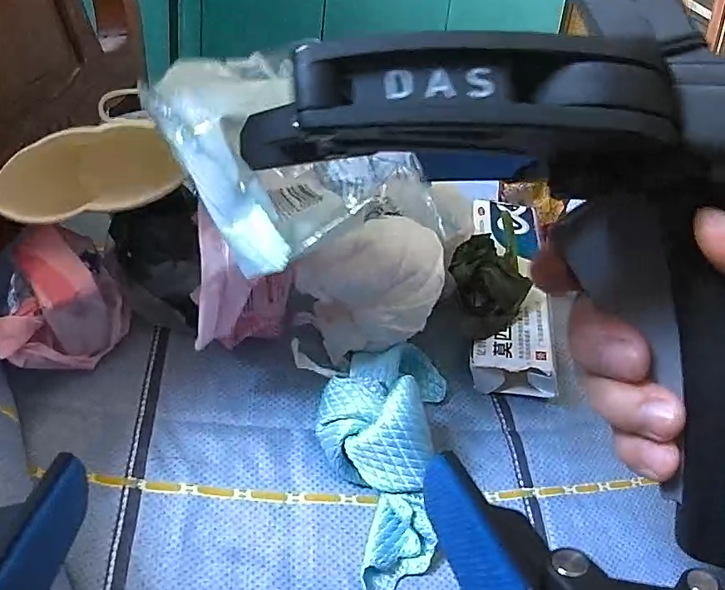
Input: Now determine: the spot at (518, 410) or the light blue quilted rag near (377, 435), which is farther from the camera?
[A] the light blue quilted rag near (377, 435)
[B] the spot at (518, 410)
Output: [B]
Input: From where this photo was taken, how far away is the white paper wad near (377, 282)?
[A] 8 in
[B] 17 in
Output: [A]
Input: I need to know if the small white box near (514, 348) is closer than 16 in to the camera.
[A] Yes
[B] No
Output: [A]
Input: Work out how far the pale blue dotted seat cushion near (258, 580) is from the camera's viewpoint.
[A] 6 in
[B] 12 in
Output: [A]
Input: how far away is the pink bag near (57, 307) from the camera in this shot
[A] 7 in
[B] 11 in
Output: [A]
Input: For my depth test, please say which of the spot at (204, 495) and the spot at (188, 387) is the farther object.
[A] the spot at (204, 495)
[B] the spot at (188, 387)
Output: [B]
Input: What's the camera depth reading for the dark green scrap near (489, 282)?
[A] 10 in
[B] 5 in
Output: [A]
